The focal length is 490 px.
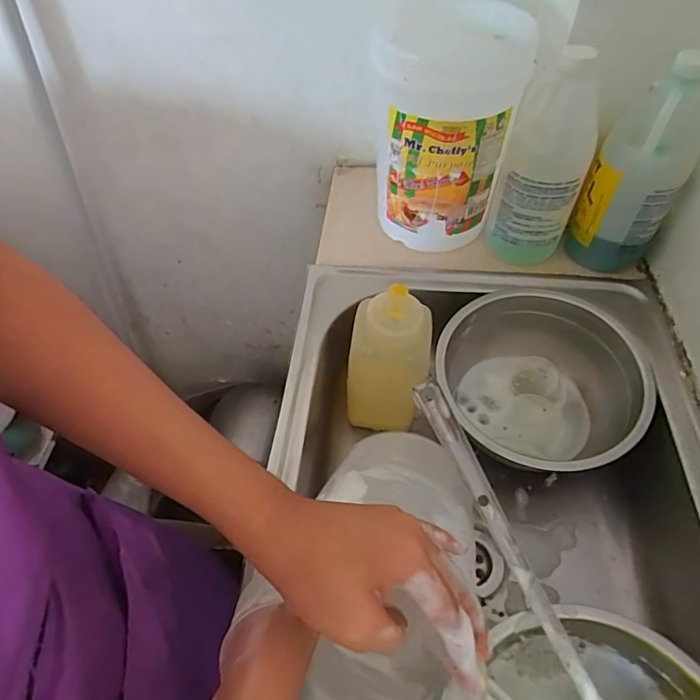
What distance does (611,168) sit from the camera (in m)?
0.501

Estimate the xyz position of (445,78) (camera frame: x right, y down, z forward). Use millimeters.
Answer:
(85, -241, 437)

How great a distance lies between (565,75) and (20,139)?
74.4 cm

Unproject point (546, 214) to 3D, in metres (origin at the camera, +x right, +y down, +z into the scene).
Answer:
(0.211, -0.146, 0.527)

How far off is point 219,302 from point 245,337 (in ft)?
0.417

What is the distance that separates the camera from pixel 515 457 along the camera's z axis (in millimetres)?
462

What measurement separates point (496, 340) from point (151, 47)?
0.580 m

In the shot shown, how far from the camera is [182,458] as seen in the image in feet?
0.896

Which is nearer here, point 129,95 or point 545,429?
point 545,429

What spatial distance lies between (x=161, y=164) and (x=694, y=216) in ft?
2.343

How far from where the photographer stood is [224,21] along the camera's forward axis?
57.5cm

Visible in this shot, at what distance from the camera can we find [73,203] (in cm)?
79.8

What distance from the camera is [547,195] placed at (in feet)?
1.666

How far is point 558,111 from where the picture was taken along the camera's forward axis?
471mm

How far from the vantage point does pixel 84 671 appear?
28.2cm

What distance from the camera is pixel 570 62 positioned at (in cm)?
44.0

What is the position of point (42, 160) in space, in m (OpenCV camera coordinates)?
(-0.471, -0.290, 0.752)

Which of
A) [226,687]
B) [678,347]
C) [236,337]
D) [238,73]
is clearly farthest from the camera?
[236,337]

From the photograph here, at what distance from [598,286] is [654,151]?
0.154 meters

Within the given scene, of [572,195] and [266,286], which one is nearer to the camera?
[572,195]

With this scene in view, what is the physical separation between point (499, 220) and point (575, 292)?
0.122 m

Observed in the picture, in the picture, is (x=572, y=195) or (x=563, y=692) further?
(x=572, y=195)

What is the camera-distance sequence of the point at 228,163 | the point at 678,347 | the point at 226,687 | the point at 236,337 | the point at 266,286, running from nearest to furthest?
the point at 226,687, the point at 678,347, the point at 228,163, the point at 266,286, the point at 236,337
